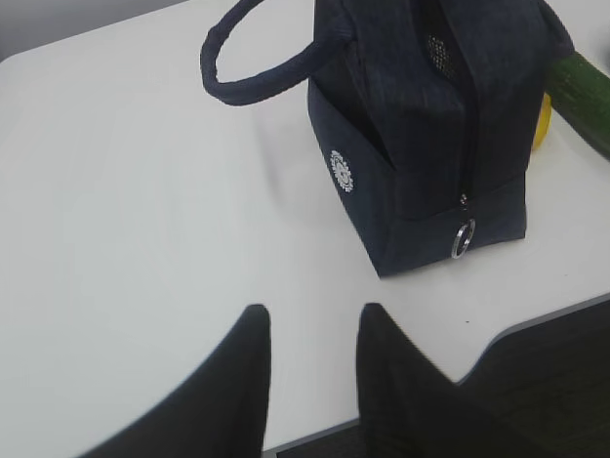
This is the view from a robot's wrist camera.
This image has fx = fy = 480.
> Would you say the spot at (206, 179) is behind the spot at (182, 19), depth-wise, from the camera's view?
no
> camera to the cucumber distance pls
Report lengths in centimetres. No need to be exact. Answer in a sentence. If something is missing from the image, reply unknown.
The camera is separated from the cucumber by 42 centimetres.
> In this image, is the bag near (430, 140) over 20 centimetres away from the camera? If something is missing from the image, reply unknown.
yes
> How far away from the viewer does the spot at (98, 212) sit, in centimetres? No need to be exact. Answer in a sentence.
The spot at (98, 212) is at a depth of 49 centimetres.
